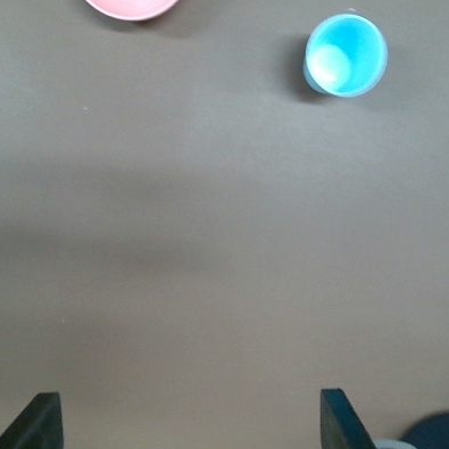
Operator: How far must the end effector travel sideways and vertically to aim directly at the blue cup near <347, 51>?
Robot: Right by 6.0 in; up by 8.9 in
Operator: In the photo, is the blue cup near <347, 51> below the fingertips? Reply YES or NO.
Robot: NO
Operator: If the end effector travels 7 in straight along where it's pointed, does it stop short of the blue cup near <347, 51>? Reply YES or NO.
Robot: YES
